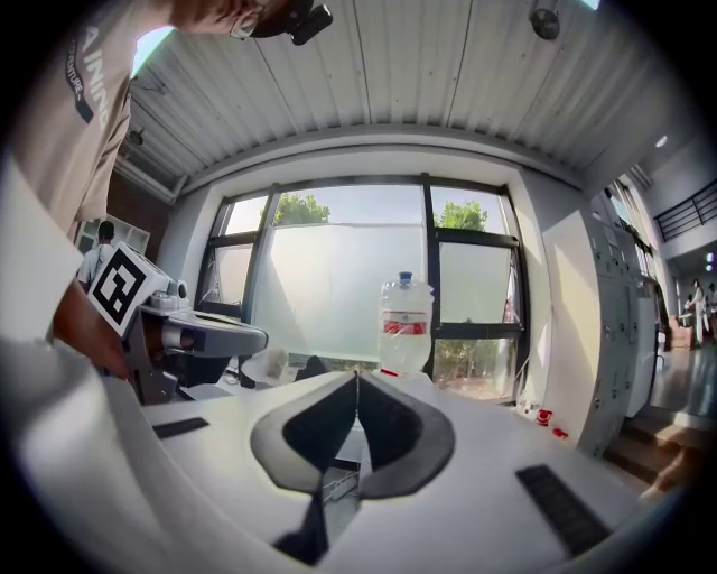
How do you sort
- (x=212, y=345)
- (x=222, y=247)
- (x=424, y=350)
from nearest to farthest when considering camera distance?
(x=212, y=345) < (x=424, y=350) < (x=222, y=247)

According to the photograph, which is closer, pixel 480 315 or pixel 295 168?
pixel 480 315

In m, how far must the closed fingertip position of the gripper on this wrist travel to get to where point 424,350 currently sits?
0.685

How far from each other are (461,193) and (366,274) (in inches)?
52.43

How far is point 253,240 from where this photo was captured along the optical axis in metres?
1.626

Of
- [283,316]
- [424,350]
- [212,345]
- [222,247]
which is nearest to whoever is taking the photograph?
[212,345]

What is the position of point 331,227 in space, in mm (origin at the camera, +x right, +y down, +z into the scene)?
(-286, -588, 1565)

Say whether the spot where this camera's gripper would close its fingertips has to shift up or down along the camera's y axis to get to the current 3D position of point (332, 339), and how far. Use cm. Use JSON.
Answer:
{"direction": "down", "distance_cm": 38.3}

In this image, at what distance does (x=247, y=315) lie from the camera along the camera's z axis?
143.5 centimetres

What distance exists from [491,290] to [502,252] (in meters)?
0.407

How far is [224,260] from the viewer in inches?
68.52

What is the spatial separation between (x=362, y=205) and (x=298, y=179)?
84.1 cm

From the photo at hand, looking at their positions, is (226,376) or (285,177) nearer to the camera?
(226,376)

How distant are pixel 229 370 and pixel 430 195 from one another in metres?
2.640

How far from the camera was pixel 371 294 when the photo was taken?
1.402m

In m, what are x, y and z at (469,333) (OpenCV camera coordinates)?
(0.866, 0.363, 1.179)

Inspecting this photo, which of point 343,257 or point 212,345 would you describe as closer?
point 212,345

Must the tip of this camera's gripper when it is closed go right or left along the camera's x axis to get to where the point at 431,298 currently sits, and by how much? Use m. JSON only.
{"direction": "right", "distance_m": 0.353}

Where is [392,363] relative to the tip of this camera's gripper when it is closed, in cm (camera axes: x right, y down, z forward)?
(14.5, 27.4, 57.7)

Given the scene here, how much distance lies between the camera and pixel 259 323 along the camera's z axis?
4.929 ft

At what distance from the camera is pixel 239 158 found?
55.30 inches

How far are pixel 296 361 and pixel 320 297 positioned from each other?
624 mm

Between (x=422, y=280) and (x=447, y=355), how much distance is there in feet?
2.266

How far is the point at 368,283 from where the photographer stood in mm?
1423

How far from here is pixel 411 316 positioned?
2.290 feet

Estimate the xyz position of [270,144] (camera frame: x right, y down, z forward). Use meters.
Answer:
(-0.964, -1.540, 1.355)

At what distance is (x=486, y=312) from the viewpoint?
4.032 feet
